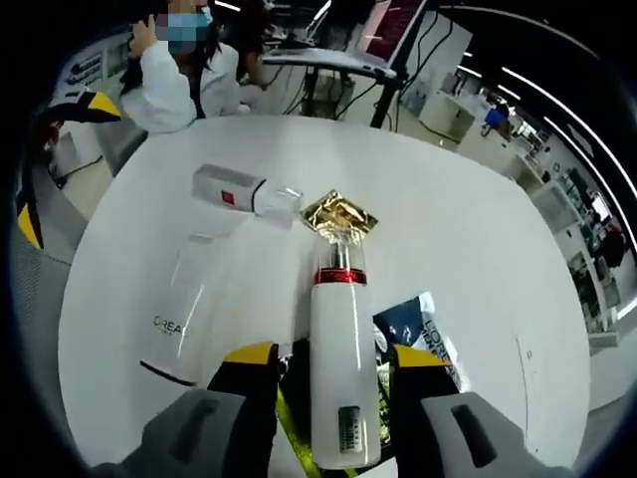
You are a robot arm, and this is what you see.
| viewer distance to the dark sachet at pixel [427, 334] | 16.1 centimeters |
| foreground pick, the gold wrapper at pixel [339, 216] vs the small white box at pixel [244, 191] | The small white box |
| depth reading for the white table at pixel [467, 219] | 28.1 centimeters |
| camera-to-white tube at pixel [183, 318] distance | 12.7 centimeters |
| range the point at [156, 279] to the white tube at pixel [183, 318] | 4.8 centimeters |
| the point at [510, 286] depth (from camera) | 22.5 centimeters |
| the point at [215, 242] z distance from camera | 17.0 centimeters |
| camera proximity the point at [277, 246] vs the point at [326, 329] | The point at [326, 329] |
